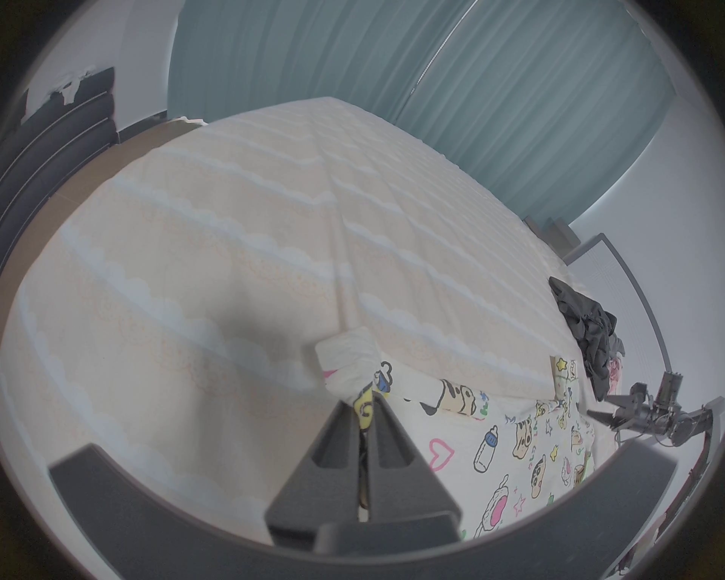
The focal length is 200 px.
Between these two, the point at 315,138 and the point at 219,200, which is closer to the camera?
the point at 219,200

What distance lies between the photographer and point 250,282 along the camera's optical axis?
117 millimetres

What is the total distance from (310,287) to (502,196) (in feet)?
5.437

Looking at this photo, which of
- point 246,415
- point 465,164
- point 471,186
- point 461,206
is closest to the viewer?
point 246,415

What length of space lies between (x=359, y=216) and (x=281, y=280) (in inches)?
4.64

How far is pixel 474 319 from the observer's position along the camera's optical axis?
0.198 meters

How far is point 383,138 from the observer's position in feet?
1.520

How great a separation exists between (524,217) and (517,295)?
1.603 m

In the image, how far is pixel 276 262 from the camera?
0.133 metres

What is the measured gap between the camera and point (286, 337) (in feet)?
0.360

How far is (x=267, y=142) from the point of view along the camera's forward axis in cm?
21.9

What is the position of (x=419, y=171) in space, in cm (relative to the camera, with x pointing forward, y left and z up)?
(41.1, -13.6, 28.1)

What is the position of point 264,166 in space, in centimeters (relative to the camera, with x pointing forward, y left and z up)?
(18.6, 11.1, 14.0)

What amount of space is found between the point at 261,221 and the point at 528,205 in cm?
186.0

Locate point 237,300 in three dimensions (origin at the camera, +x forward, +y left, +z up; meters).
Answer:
(0.108, 0.076, -0.006)

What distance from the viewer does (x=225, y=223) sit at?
0.131 meters

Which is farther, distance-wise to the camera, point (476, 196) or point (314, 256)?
point (476, 196)

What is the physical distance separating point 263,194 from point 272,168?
0.187 feet

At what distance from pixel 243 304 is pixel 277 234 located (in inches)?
2.56

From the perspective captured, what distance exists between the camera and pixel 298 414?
0.090 m

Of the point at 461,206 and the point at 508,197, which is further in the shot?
the point at 508,197

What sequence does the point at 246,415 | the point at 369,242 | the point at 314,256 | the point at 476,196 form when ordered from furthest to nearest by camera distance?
the point at 476,196 → the point at 369,242 → the point at 314,256 → the point at 246,415

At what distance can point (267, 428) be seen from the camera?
3.18 inches
